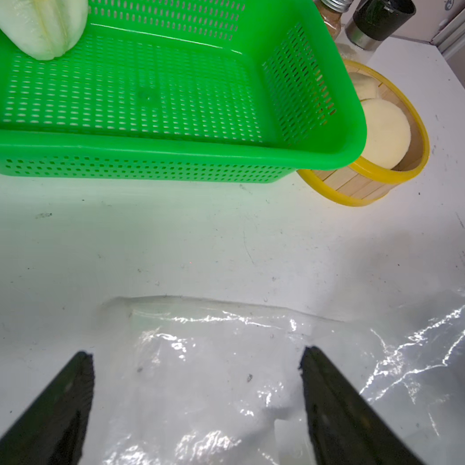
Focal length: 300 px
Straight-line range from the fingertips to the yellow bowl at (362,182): 11.9 inches.
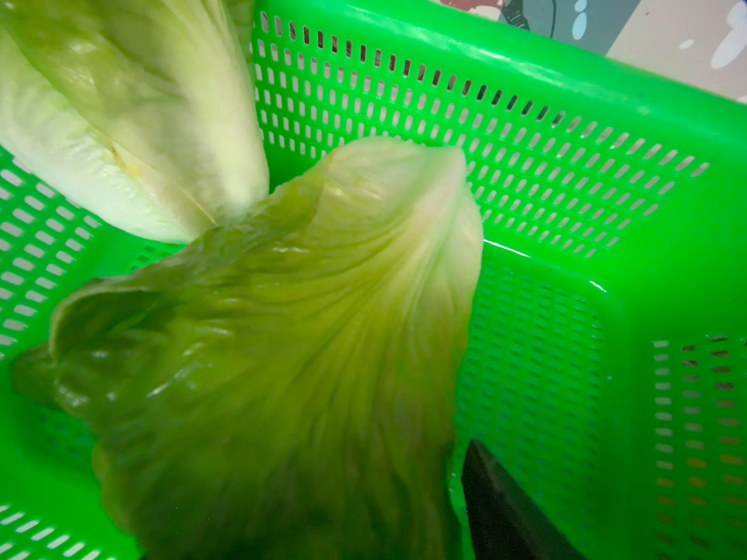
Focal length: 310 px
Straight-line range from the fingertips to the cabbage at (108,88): 5.3 inches.
